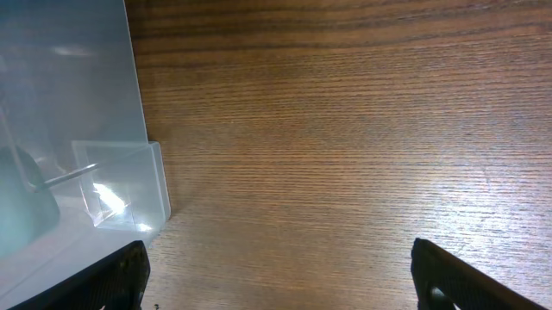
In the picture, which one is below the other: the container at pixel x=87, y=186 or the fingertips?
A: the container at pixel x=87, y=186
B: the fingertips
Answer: B: the fingertips
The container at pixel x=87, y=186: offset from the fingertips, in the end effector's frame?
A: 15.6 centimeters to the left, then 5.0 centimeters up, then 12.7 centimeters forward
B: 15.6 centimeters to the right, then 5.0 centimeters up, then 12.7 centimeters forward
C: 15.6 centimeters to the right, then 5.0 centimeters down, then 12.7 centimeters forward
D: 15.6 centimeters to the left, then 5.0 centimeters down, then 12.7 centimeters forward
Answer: D: 15.6 centimeters to the left, then 5.0 centimeters down, then 12.7 centimeters forward
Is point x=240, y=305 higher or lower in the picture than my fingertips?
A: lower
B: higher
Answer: A: lower
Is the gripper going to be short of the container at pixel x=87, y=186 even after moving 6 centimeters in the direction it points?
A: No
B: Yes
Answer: B: Yes
